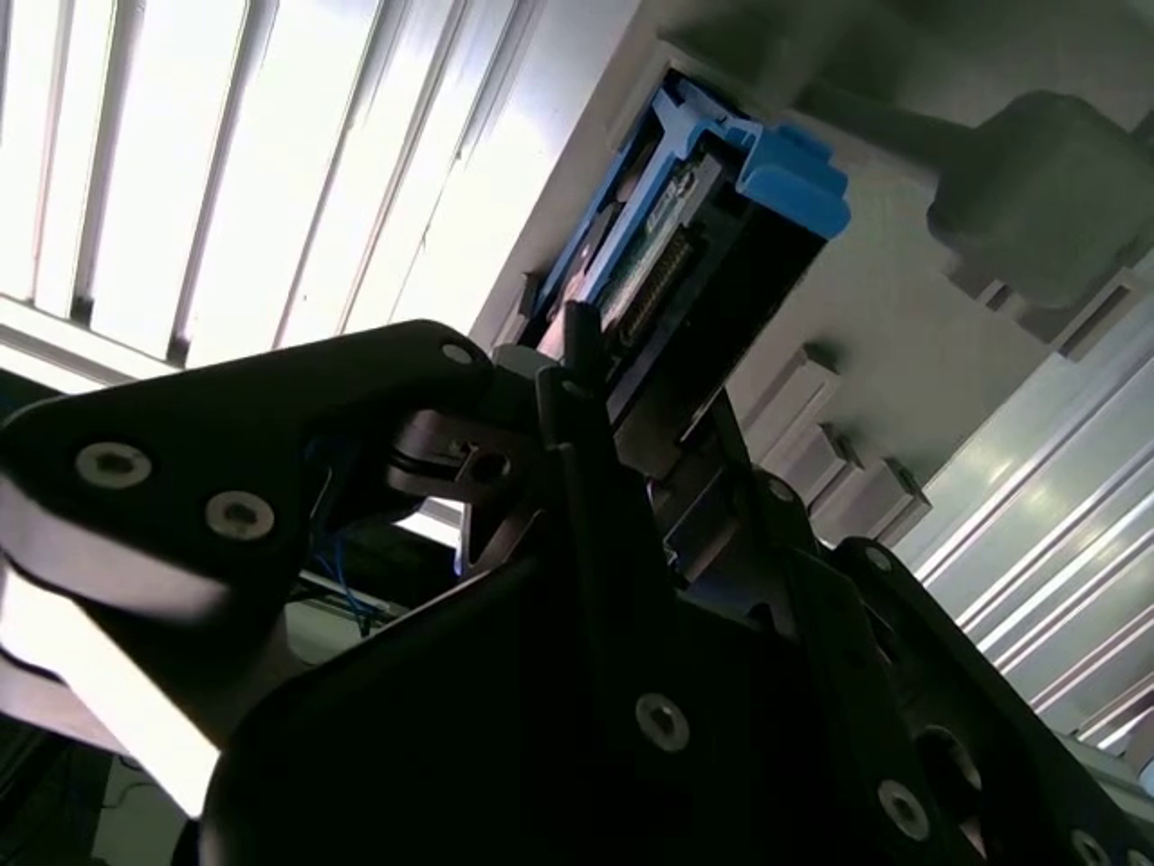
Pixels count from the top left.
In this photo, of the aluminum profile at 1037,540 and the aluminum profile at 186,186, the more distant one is the aluminum profile at 1037,540.
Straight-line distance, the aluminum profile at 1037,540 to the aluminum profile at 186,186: 40.0 cm.
